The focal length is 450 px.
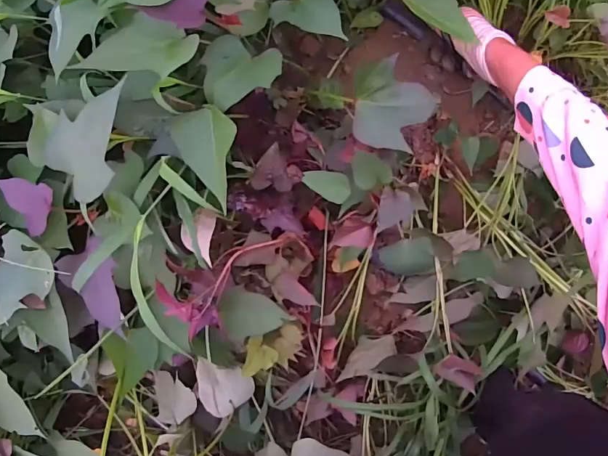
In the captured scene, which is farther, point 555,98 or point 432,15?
point 432,15

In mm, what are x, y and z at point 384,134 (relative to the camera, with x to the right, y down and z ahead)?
(66, -79, 366)

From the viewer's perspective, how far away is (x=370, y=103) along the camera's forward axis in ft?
1.194

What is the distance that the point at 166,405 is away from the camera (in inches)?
21.70

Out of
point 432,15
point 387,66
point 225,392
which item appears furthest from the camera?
point 225,392

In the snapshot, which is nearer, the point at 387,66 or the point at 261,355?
the point at 387,66

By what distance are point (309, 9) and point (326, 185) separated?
6.65 inches

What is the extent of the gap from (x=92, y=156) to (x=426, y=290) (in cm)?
42.9

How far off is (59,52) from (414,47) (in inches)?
16.83

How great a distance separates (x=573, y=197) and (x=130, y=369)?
45.0 cm

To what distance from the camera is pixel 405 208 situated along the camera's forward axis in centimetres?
39.2

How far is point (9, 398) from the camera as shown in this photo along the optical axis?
1.257 ft

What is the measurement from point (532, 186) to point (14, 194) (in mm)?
602

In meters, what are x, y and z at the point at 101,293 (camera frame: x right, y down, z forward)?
(-0.182, 0.055, 0.370)

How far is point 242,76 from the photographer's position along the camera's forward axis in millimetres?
372

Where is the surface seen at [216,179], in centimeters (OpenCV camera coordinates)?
(-7.6, -4.4, 38.8)

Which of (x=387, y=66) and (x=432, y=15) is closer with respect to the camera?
(x=387, y=66)

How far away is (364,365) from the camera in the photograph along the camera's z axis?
55.1 cm

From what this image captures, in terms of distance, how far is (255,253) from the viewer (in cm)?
44.4

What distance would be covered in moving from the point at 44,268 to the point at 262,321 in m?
0.219

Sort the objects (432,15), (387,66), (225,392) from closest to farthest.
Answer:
(387,66)
(432,15)
(225,392)

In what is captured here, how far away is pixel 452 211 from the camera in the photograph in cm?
57.4

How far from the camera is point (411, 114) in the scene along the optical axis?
361 mm
